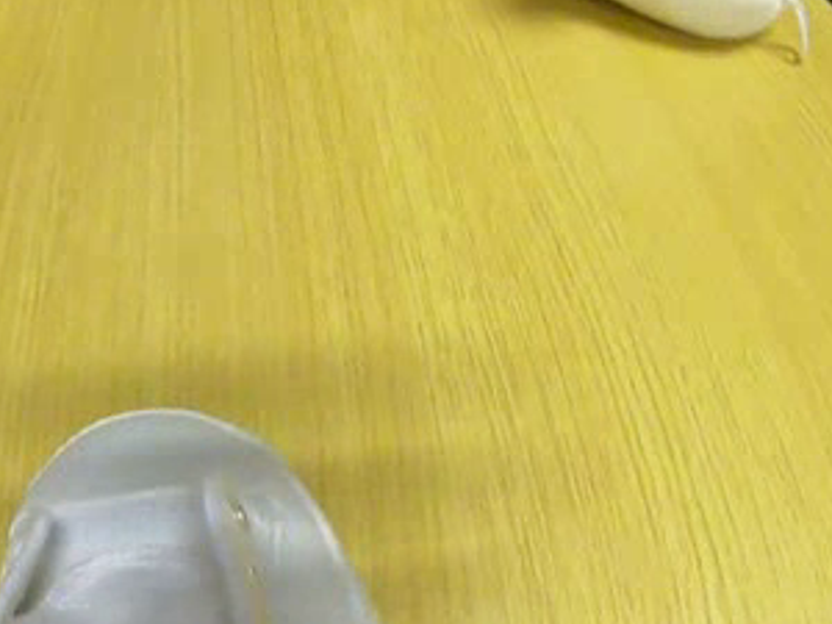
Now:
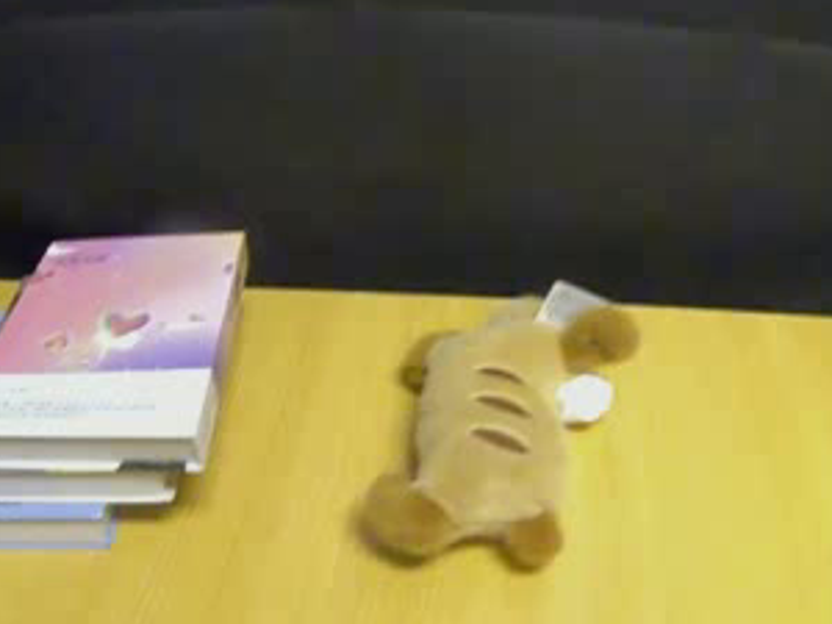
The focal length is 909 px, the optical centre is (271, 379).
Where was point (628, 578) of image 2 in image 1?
[30, 104]
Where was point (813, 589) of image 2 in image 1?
[288, 82]
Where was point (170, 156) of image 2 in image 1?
out of view
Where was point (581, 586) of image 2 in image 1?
out of view
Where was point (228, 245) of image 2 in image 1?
out of view
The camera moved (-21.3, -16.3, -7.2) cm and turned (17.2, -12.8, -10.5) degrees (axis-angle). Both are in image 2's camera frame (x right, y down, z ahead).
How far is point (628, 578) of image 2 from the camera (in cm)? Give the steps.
In image 1: (30, 104)
Lens distortion: too large to triangulate
Estimated depth ~ 49.5 cm
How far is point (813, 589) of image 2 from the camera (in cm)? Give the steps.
In image 1: (288, 82)
Lens distortion: too large to triangulate
Estimated depth ~ 45.9 cm
